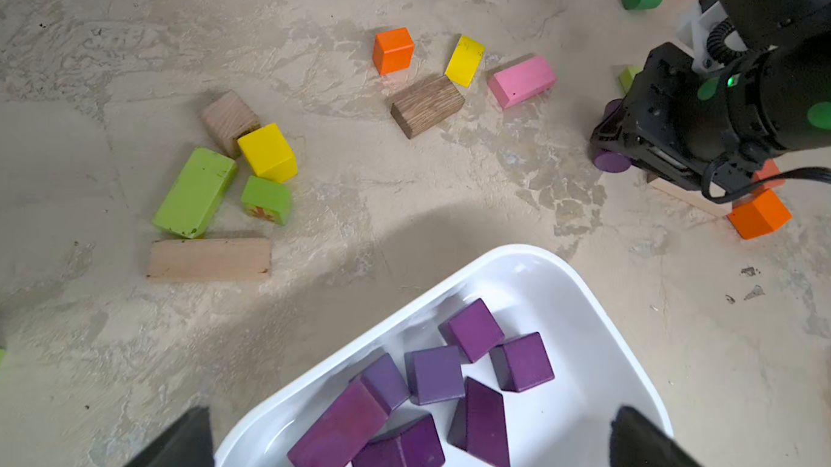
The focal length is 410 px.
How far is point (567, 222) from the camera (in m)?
0.35
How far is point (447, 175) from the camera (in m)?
0.34
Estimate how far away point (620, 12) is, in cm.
45.7
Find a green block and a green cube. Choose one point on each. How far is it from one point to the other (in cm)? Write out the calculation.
Green block: at (193, 200), depth ~ 28.0 cm
Green cube: at (265, 198), depth ~ 27.7 cm
Offset across the image ~ 5.1 cm
Depth offset = 28.0 - 27.7 = 0.3 cm
Distance = sqrt(offset across the image**2 + depth offset**2) = sqrt(5.1**2 + 0.3**2) = 5.1 cm
